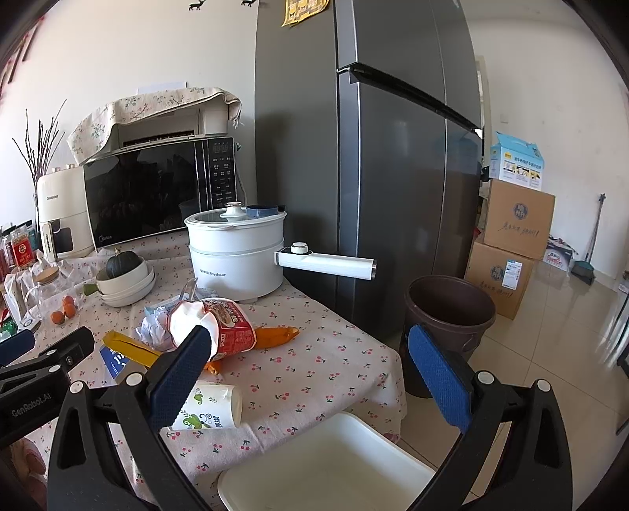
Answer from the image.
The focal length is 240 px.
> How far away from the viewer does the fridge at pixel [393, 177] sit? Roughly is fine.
Maybe 21 inches.
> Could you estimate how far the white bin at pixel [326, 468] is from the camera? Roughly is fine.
About 14 inches from the camera.
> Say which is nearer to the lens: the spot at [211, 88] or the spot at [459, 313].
The closer one is the spot at [211, 88].
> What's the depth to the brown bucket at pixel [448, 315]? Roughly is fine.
Close to 25 inches.
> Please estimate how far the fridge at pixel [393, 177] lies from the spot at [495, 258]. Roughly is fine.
I'd say 28 inches.
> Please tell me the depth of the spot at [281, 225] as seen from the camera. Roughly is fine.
21 inches.
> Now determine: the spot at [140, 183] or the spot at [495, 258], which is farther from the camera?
Probably the spot at [495, 258].
